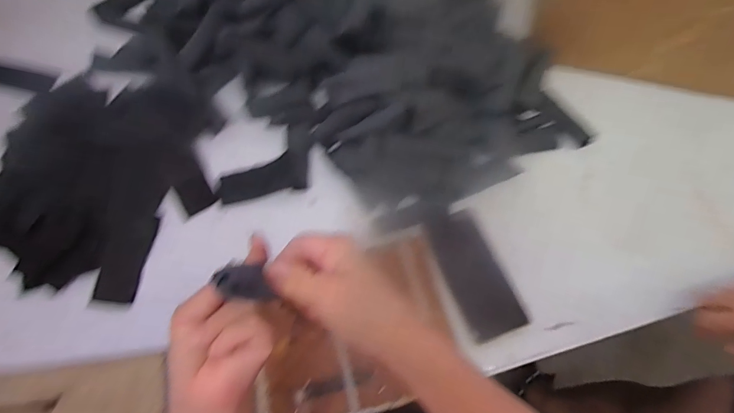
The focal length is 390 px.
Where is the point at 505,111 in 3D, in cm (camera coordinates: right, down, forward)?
(18.6, -12.8, 53.6)

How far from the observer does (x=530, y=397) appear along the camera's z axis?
1.115 meters

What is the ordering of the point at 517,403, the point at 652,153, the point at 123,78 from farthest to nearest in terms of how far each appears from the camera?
the point at 123,78 > the point at 652,153 > the point at 517,403

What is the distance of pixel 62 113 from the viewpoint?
605 mm

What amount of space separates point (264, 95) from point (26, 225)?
377 millimetres

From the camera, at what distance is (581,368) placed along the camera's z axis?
120.4cm

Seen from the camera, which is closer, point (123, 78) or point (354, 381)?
point (354, 381)

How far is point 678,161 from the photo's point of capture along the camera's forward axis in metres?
0.583

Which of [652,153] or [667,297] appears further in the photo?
[652,153]

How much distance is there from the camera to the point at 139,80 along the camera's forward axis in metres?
0.637

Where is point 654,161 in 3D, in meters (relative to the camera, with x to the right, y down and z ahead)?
(0.410, -0.066, 0.576)

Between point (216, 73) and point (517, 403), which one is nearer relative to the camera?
point (517, 403)

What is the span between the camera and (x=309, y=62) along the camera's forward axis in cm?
57.7

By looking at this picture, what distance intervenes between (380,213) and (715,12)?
0.486 m

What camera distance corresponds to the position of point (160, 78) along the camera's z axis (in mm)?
599

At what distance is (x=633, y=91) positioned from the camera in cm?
59.9

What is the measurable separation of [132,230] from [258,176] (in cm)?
18.3

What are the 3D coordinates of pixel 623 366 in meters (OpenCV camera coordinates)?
(0.749, 0.467, 1.186)

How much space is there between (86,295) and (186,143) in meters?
0.246

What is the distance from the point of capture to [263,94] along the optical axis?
1.884 feet

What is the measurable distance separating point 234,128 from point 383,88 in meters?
0.240

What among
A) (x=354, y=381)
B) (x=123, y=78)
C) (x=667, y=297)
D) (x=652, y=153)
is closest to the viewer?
(x=354, y=381)

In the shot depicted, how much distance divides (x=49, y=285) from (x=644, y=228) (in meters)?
0.794
